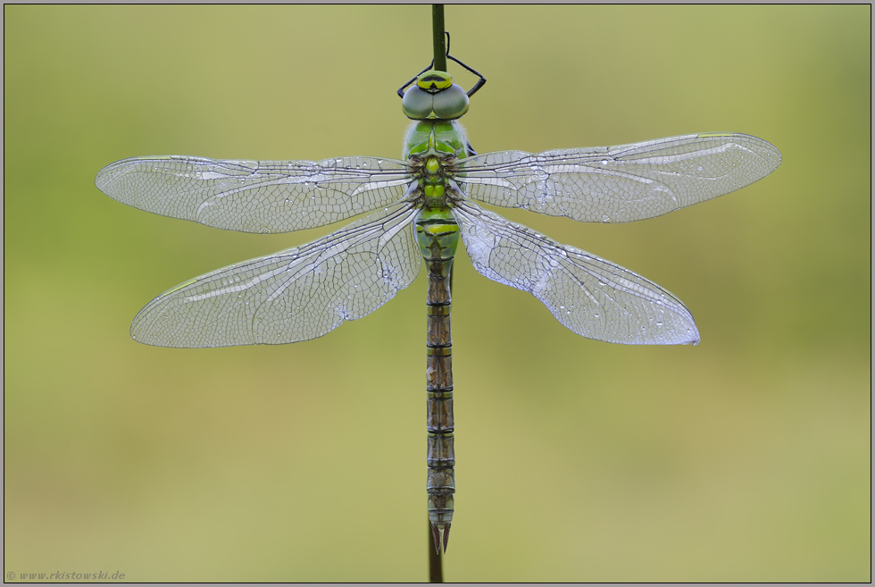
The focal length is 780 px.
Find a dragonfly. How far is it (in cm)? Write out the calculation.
Pixel: (428, 238)
Edges: (101, 189), (776, 168)
Size in pixels = sqrt((776 - 101)**2 + (189 - 168)**2) = 675 px
True size ~ 10.4 cm
Depth = focal length * true size / size in pixels = 780 * 10.4 / 675 = 12.0 cm
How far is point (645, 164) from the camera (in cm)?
11.7
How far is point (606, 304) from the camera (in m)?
0.117
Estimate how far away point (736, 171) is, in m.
0.114
